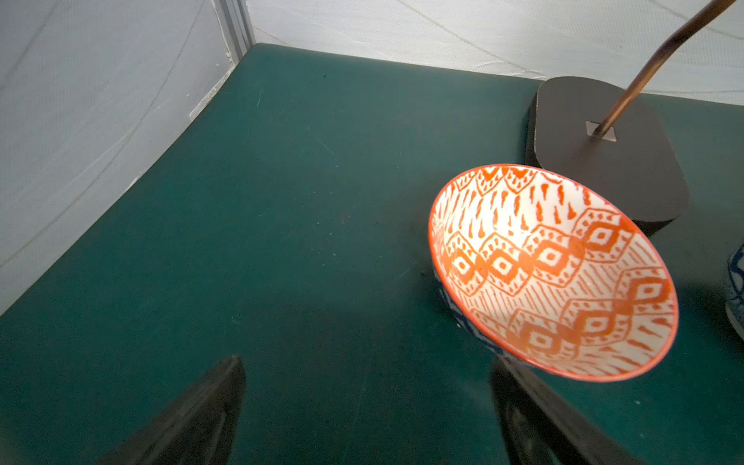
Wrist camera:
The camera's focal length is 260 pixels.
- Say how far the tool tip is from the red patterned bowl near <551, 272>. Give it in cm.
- Approximately 13.2 cm.
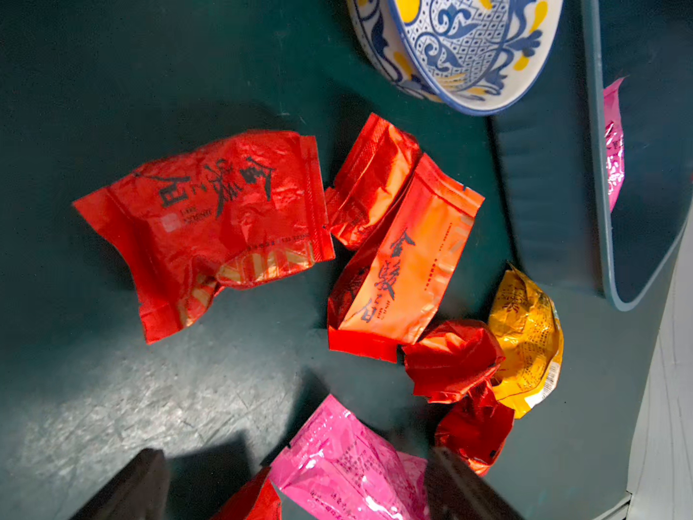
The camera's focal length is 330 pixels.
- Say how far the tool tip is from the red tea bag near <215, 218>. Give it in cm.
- Approximately 8.2 cm.
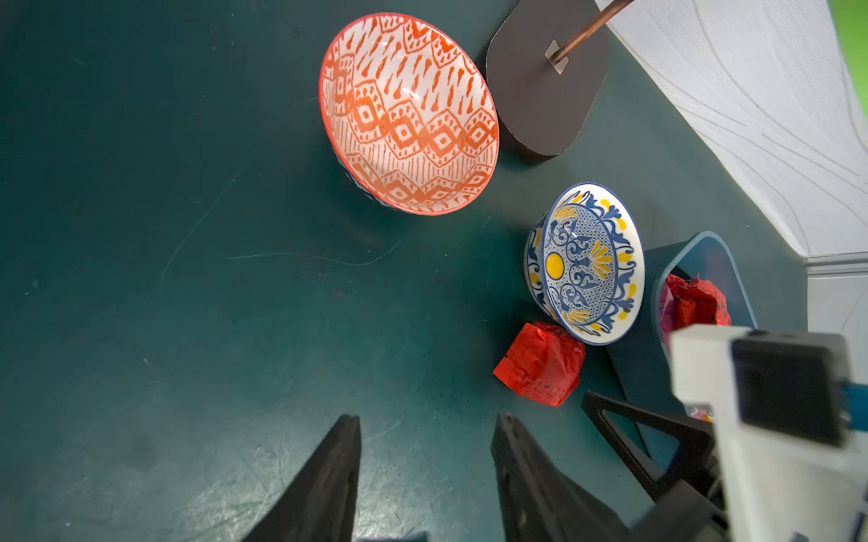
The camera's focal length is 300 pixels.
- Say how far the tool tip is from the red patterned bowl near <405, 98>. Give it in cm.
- Approximately 19.9 cm.
